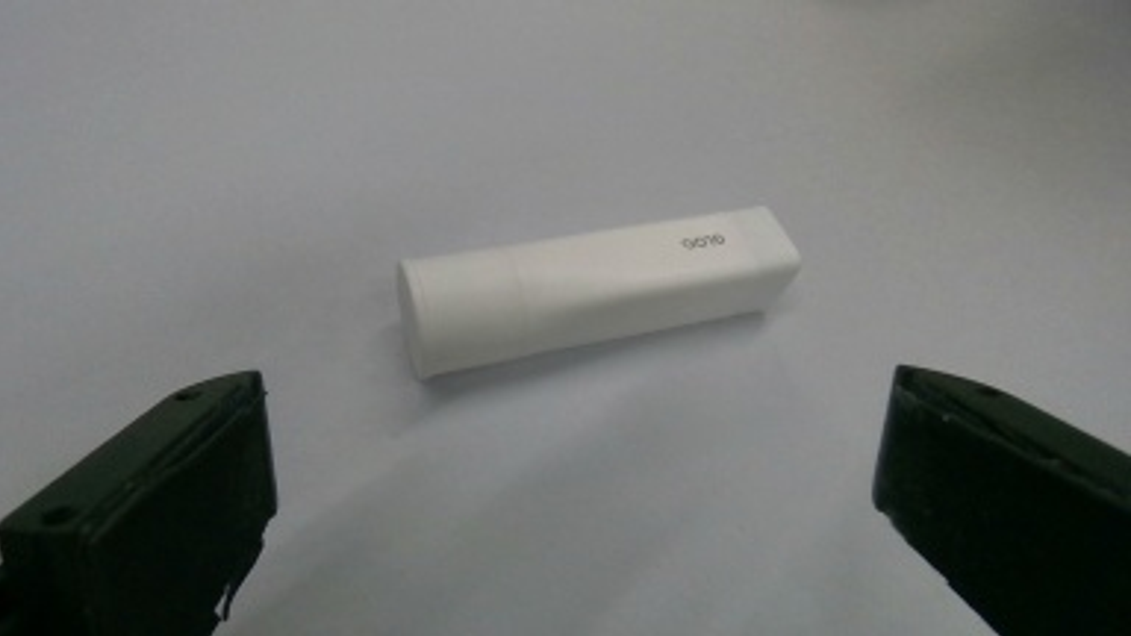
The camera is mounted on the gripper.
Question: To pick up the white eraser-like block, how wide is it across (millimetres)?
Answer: 23 mm

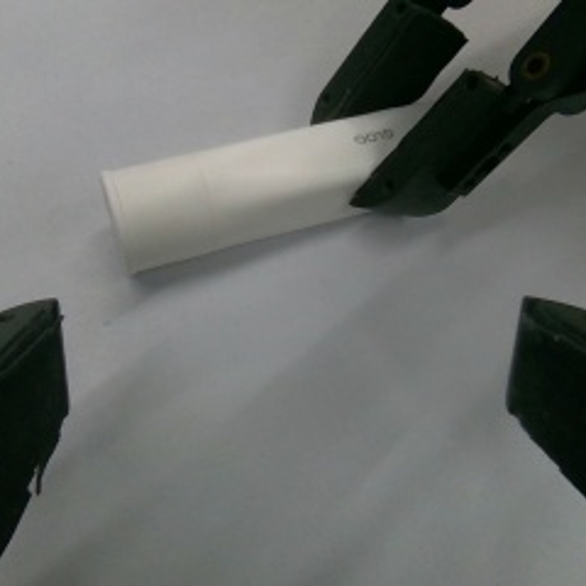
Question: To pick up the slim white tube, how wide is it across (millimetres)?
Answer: 23 mm

